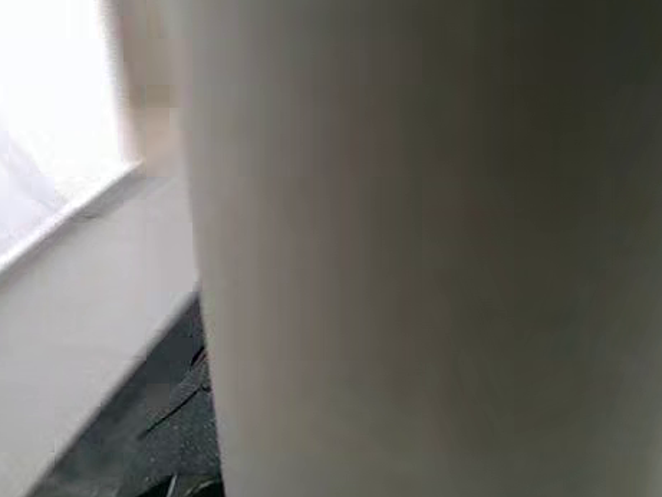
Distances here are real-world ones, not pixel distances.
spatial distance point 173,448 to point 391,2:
5 cm
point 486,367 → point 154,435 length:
4 cm
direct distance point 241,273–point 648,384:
4 cm
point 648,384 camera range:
5 cm
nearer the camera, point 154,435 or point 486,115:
point 486,115
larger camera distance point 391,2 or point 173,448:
point 173,448
